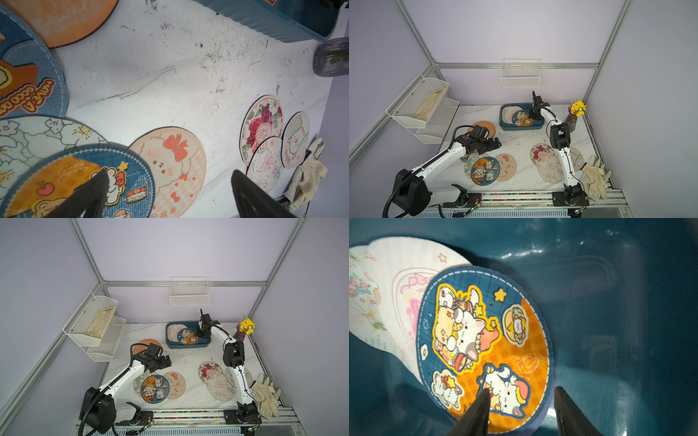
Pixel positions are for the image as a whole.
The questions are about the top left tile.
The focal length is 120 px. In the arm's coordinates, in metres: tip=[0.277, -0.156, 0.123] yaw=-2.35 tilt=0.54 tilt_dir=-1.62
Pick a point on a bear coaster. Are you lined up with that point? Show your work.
Bear coaster: pixel (66, 169)
Going straight down, the gripper lands at: (145, 134)
Gap right in the image: about -0.100 m
Gap up in the image: about -0.028 m
Image right, in the arm's axes = (cos(yaw), sin(yaw)) = (cos(-2.35), sin(-2.35)) = (-0.703, -0.711)
Image up, in the arm's axes = (-sin(yaw), cos(yaw)) = (0.711, -0.703)
Move = gap right * image right + gap up * image up = -0.100 * (-0.703, -0.711) + (-0.028) * (0.711, -0.703) = (0.050, 0.091) m
New position = tip + move = (0.277, -0.156) + (0.050, 0.091) = (0.327, -0.065) m
Length of the move = sqrt(0.050^2 + 0.091^2) = 0.104 m
Lined up (within 0.02 m)? 0.104 >= 0.02, so no
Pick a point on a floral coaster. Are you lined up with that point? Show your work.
Floral coaster: pixel (47, 136)
Going straight down, the gripper lands at: (145, 134)
Gap right in the image: about -0.112 m
Gap up in the image: about 0.016 m
Image right, in the arm's axes = (cos(yaw), sin(yaw)) = (cos(-2.35), sin(-2.35)) = (-0.703, -0.711)
Image up, in the arm's axes = (-sin(yaw), cos(yaw)) = (0.711, -0.703)
Move = gap right * image right + gap up * image up = -0.112 * (-0.703, -0.711) + 0.016 * (0.711, -0.703) = (0.090, 0.068) m
New position = tip + move = (0.277, -0.156) + (0.090, 0.068) = (0.367, -0.088) m
Length of the move = sqrt(0.090^2 + 0.068^2) = 0.113 m
Lined up (within 0.02 m)? 0.113 >= 0.02, so no
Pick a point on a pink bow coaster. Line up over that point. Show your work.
Pink bow coaster: pixel (169, 165)
Going straight down, the gripper lands at: (145, 134)
Gap right in the image: about 0.043 m
Gap up in the image: about -0.060 m
Image right, in the arm's axes = (cos(yaw), sin(yaw)) = (cos(-2.35), sin(-2.35)) = (-0.703, -0.711)
Image up, in the arm's axes = (-sin(yaw), cos(yaw)) = (0.711, -0.703)
Move = gap right * image right + gap up * image up = 0.043 * (-0.703, -0.711) + (-0.060) * (0.711, -0.703) = (-0.073, 0.012) m
New position = tip + move = (0.277, -0.156) + (-0.073, 0.012) = (0.204, -0.144) m
Length of the move = sqrt((-0.073)^2 + 0.012^2) = 0.074 m
Lined up before moving (within 0.02 m)? 0.074 >= 0.02, so no
